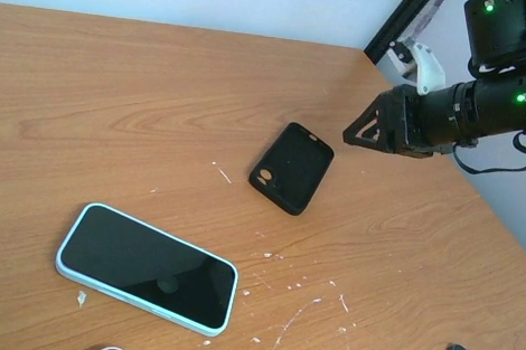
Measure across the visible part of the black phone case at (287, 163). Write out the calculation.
Actual size ≈ 7.5 cm
Edges: (268, 149), (317, 186)
Size in the image = √((317 - 268)² + (186 - 149)²) = 61 px
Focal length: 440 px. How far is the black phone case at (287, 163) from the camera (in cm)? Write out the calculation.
Distance = focal length · actual size / size in the image = 440 · 7.5 / 61 = 54.1 cm
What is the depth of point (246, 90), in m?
0.615
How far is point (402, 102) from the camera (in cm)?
44.2
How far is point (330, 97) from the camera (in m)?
0.707
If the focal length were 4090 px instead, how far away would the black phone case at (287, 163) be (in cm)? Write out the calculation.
Distance = focal length · actual size / size in the image = 4090 · 7.5 / 61 = 502.9 cm
